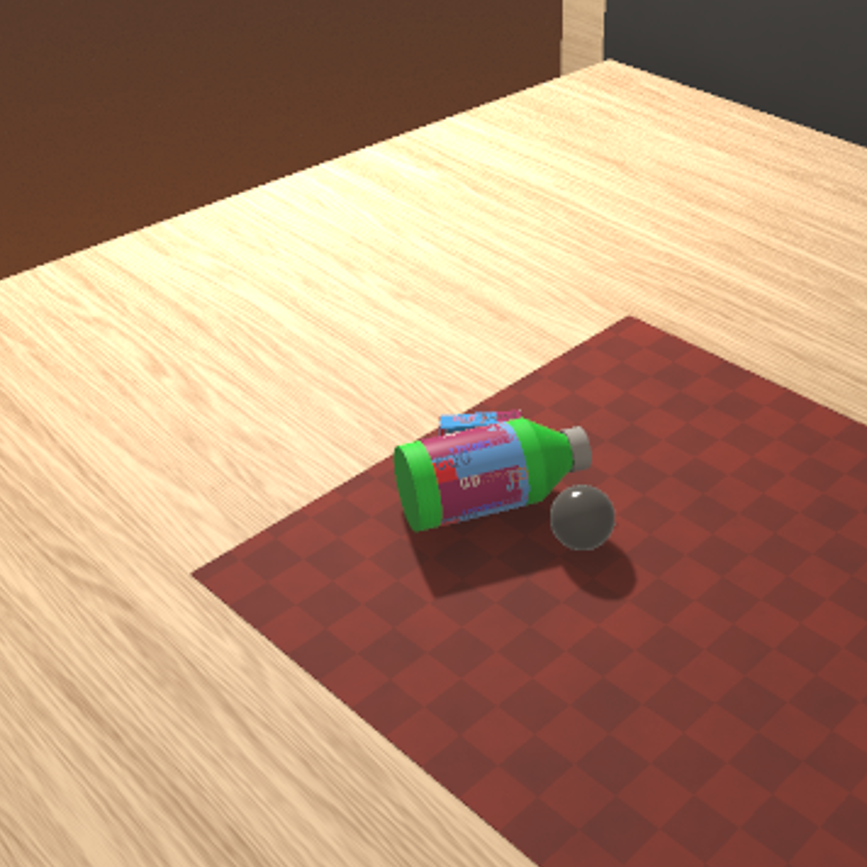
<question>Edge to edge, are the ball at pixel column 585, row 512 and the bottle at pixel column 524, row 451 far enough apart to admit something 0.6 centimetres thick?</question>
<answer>yes</answer>
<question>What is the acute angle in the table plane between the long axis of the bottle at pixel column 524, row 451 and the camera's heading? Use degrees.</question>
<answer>74°</answer>
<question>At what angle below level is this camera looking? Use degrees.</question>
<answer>37°</answer>
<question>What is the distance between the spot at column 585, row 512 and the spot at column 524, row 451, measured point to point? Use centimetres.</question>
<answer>6.0 centimetres</answer>
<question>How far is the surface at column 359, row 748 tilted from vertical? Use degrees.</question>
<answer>90°</answer>
